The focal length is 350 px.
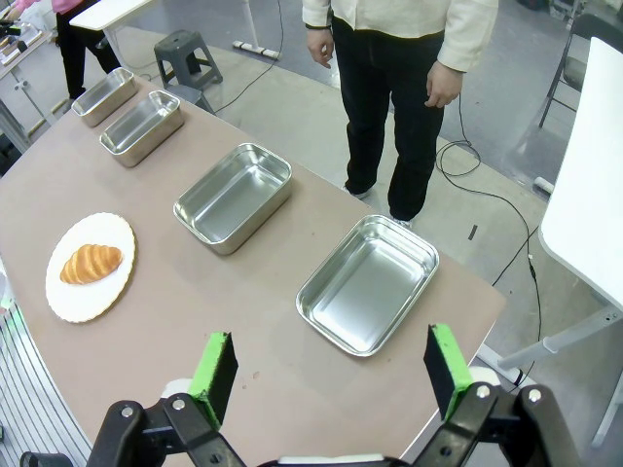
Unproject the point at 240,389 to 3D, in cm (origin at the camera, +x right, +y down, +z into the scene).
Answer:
(-9.7, 20.4, 44.6)

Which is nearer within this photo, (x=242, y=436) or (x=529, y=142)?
(x=242, y=436)

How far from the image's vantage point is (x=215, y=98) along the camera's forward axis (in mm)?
2199

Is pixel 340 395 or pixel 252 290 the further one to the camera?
pixel 252 290

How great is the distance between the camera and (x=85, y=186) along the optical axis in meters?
0.671

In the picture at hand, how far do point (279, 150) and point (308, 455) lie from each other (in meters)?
1.691

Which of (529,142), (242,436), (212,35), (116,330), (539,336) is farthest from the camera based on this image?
(212,35)

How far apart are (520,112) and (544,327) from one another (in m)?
1.385

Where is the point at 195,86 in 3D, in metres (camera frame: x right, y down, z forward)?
(-0.818, -1.081, 2.211)

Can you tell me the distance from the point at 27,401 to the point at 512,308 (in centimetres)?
162.1

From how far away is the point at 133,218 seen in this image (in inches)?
23.95

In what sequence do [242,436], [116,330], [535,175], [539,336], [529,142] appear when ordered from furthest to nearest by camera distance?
[529,142] > [535,175] > [539,336] > [116,330] > [242,436]

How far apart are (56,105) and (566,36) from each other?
15.984ft

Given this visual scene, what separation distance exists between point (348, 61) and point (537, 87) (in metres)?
1.923

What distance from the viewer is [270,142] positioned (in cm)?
193.0

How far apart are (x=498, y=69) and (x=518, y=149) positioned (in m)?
0.839

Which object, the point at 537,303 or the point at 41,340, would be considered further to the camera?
the point at 537,303

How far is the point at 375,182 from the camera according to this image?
1.558 metres

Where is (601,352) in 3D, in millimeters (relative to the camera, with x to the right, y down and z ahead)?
(1277, 496, 1119)

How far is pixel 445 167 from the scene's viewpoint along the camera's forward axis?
1693 mm

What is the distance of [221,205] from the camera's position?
596 mm

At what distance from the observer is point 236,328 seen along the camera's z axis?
19.29 inches

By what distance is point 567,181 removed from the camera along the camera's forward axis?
1.832 feet
